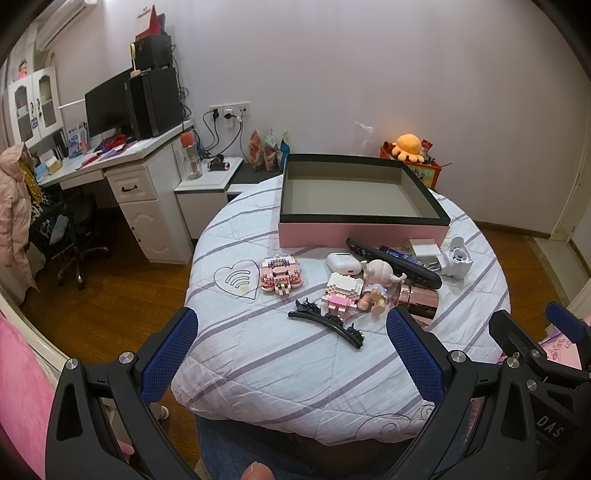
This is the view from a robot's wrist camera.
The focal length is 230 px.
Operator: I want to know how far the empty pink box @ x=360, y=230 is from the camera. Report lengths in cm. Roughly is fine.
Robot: Somewhere near 32 cm.
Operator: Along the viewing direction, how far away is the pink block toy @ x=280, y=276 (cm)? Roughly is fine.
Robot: I'd say 28 cm.
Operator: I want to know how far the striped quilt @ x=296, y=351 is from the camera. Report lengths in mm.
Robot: Looks like 225 mm.
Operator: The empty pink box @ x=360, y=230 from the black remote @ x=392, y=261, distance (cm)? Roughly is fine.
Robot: Roughly 7 cm in a straight line.
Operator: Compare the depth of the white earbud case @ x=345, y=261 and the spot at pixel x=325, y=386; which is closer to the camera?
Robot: The spot at pixel x=325, y=386 is nearer the lens.
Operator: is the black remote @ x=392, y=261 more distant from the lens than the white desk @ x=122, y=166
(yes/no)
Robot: No.
